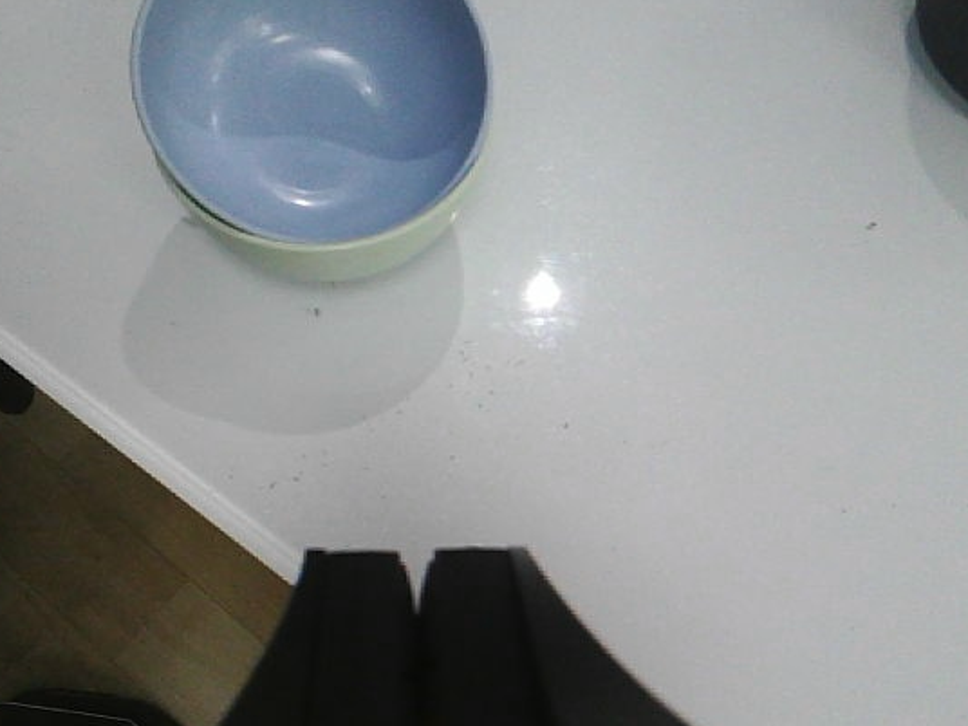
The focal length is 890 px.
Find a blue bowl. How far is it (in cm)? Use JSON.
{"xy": [311, 94], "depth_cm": 38.9}
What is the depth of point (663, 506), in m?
0.337
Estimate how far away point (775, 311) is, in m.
0.374
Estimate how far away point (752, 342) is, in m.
0.368
